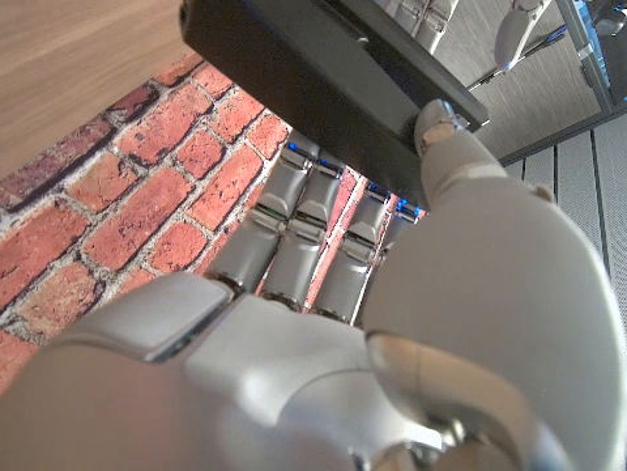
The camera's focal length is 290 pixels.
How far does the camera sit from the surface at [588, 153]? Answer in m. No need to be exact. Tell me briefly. The depth at the surface at [588, 153] is 1.5 m.
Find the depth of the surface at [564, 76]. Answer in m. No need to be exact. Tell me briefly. The surface at [564, 76] sits 1.5 m from the camera.
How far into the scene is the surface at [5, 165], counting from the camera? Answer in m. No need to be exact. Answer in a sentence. The distance between the camera and the surface at [5, 165] comes out to 0.4 m.
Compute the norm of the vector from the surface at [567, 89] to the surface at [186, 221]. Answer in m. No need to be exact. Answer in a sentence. The surface at [186, 221] lies at a distance from the surface at [567, 89] of about 2.1 m.
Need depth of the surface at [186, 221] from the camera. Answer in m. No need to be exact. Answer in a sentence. From where the picture was taken, the surface at [186, 221] is about 0.5 m away.
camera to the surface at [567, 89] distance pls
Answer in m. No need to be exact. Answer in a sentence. The range from the camera to the surface at [567, 89] is 1.5 m.
